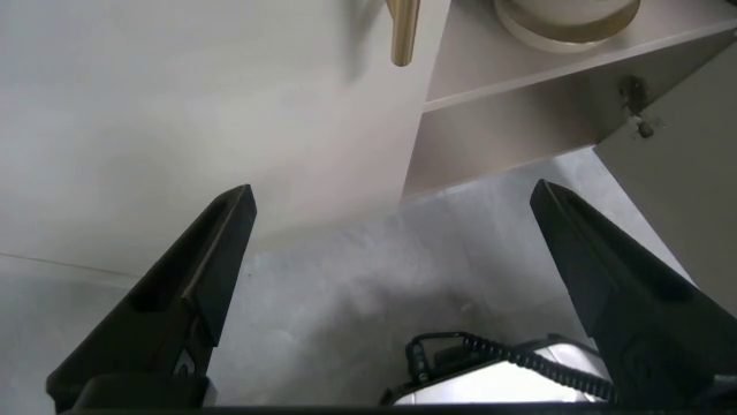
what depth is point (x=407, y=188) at 0.651m
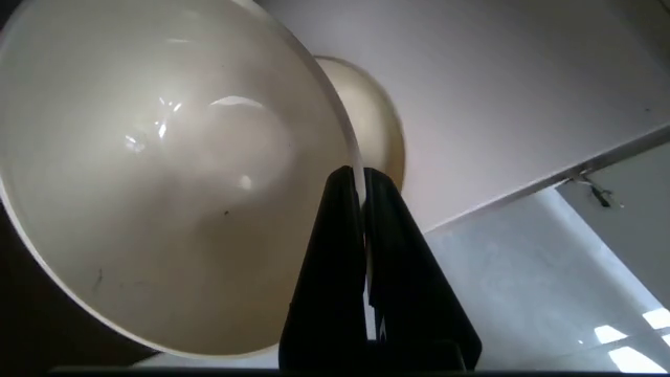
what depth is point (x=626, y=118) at 0.189m
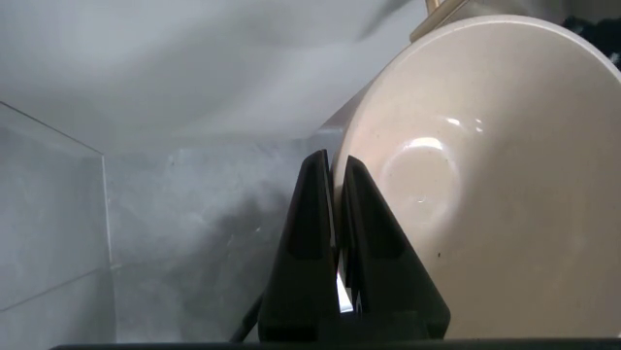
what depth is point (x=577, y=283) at 0.152m
